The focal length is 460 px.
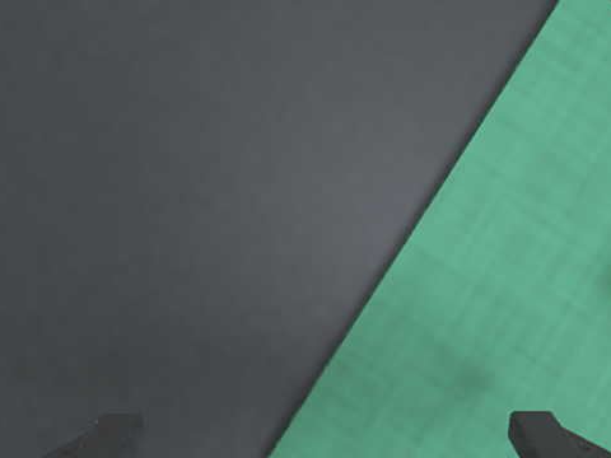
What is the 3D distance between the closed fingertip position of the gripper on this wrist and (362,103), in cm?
7.7

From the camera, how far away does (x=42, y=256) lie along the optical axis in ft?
0.373

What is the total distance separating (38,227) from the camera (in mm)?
114

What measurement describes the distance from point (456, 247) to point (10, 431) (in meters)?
0.116

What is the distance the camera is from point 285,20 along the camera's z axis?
4.60 inches

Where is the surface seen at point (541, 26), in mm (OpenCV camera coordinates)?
(62, -53, 118)

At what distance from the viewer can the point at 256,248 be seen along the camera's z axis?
0.115m

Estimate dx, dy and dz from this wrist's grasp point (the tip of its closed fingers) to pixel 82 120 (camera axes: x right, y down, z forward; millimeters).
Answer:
(-59, -69, 16)

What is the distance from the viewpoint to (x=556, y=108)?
4.50 inches

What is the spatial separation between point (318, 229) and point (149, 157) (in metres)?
0.046

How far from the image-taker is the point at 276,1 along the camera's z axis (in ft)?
0.384

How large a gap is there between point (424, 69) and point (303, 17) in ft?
0.110

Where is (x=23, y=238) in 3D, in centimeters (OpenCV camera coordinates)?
(-6.8, 0.2, 11.4)

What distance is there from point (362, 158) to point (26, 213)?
3.28 inches

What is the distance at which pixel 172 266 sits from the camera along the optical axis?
114 millimetres

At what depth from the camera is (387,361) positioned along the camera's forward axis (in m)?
0.112

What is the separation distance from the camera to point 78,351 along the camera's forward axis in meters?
0.113

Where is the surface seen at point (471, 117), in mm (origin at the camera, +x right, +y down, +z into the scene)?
(43, -29, 117)

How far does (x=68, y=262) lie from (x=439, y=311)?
92 millimetres

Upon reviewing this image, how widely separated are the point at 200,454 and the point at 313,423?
29mm
